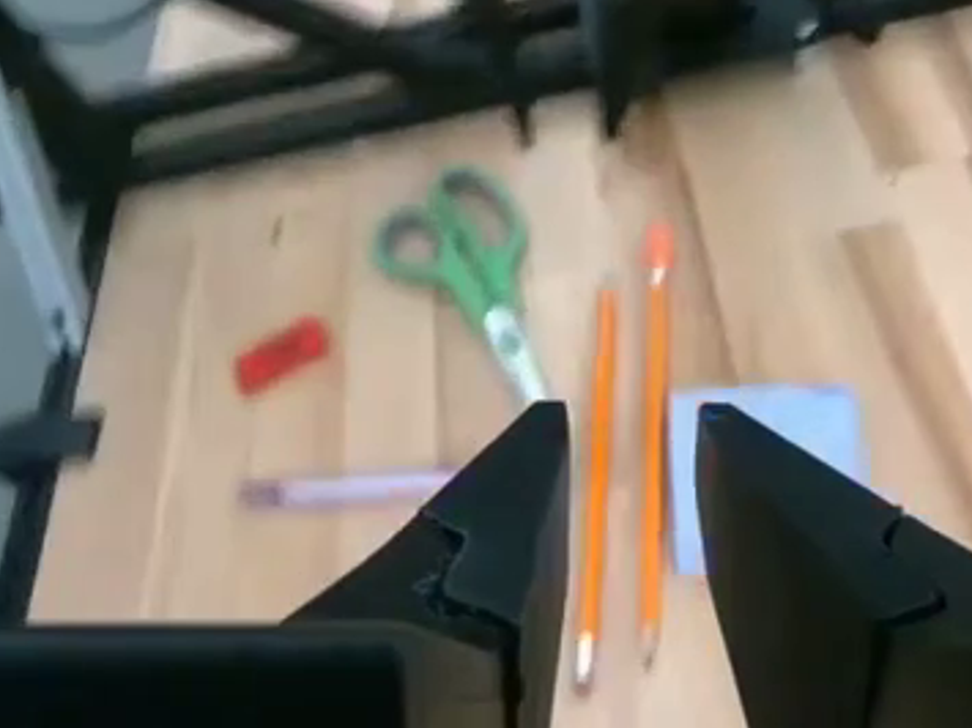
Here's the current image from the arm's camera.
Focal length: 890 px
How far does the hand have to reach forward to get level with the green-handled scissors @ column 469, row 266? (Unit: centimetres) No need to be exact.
34 cm

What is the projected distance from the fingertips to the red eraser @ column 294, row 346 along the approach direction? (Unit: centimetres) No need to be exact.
32 cm

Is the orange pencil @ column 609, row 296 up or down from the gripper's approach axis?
down

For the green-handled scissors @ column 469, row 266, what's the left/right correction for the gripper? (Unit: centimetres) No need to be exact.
6 cm to the left

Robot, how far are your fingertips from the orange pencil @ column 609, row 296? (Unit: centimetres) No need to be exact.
33 cm

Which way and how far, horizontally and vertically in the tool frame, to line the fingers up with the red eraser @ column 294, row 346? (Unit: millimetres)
145 mm to the left, then 131 mm down

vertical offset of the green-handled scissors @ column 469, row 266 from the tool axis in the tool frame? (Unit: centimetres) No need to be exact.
10 cm down

